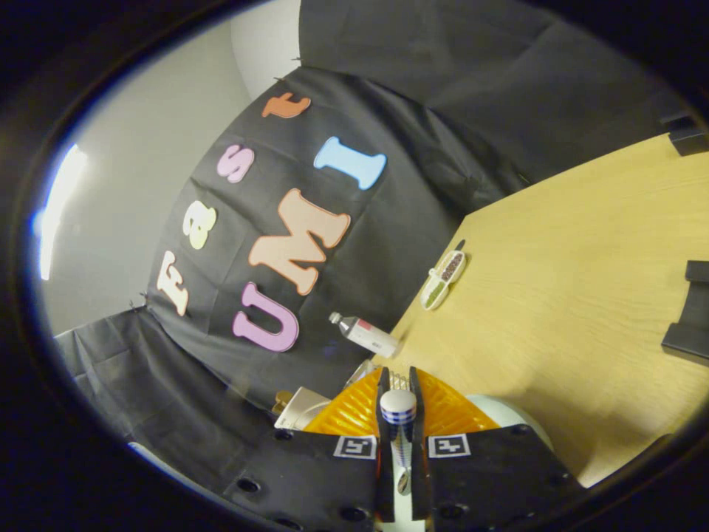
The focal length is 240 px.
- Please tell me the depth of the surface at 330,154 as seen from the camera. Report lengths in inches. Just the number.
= 37.2
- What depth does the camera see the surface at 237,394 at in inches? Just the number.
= 40.3
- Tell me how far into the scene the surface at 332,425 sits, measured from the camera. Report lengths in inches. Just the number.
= 3.0
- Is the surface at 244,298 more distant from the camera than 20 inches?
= Yep.
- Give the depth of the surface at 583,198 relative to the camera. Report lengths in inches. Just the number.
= 7.7
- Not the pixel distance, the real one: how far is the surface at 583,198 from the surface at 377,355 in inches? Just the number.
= 28.5
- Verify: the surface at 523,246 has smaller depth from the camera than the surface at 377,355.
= Yep.
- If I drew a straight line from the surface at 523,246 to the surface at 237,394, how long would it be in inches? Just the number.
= 56.3
